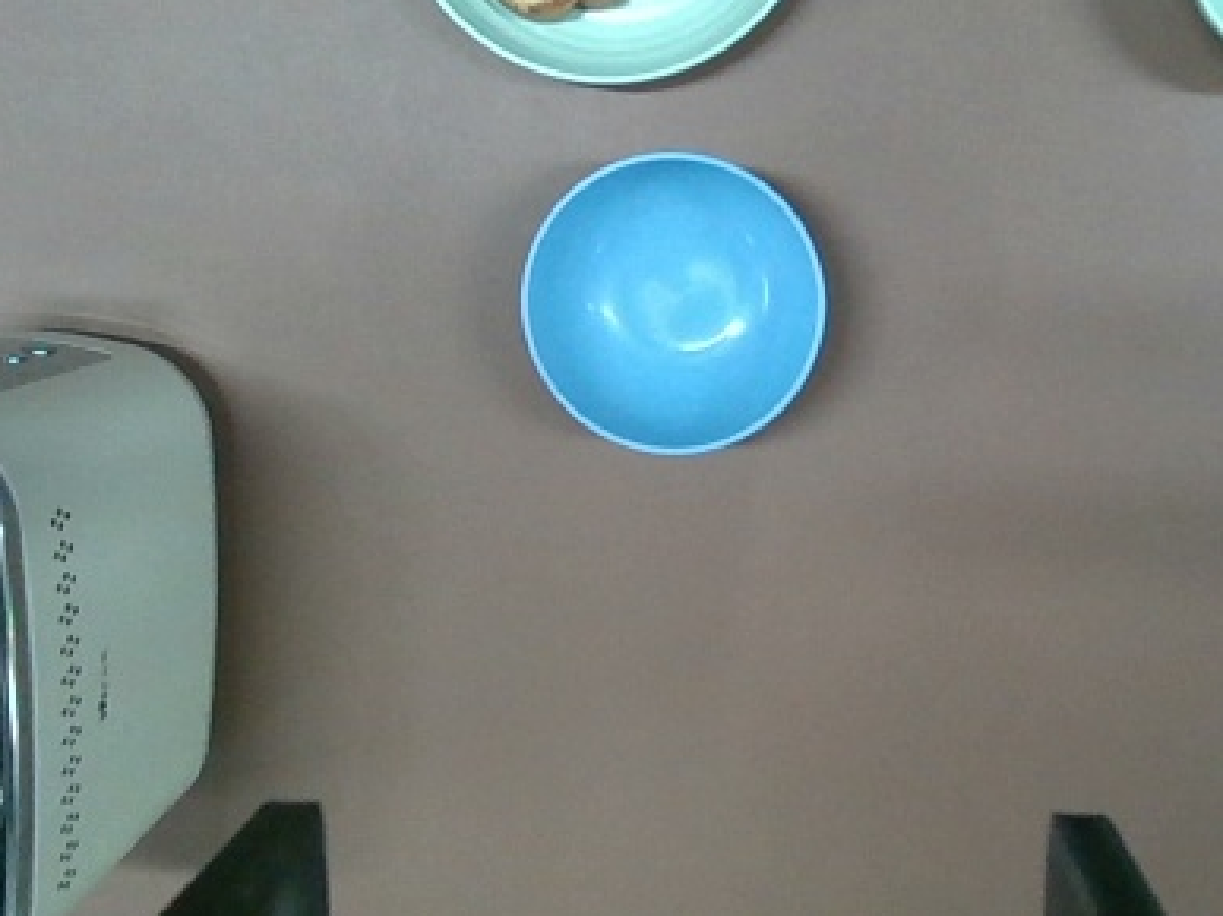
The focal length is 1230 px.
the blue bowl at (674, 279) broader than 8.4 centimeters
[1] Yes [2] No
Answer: 1
